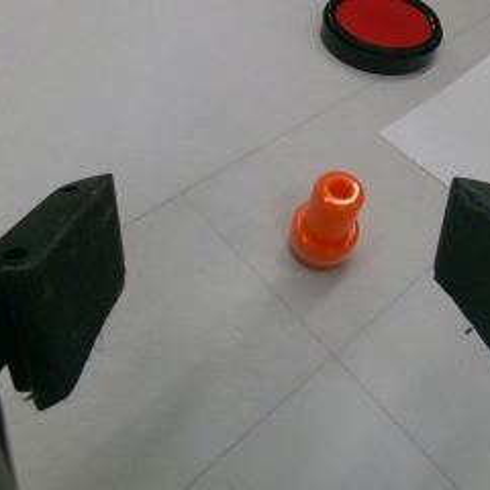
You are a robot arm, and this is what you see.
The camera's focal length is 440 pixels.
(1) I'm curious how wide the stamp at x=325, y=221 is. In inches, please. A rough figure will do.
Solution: 1 in.
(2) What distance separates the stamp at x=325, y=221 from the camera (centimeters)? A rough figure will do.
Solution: 16 cm.
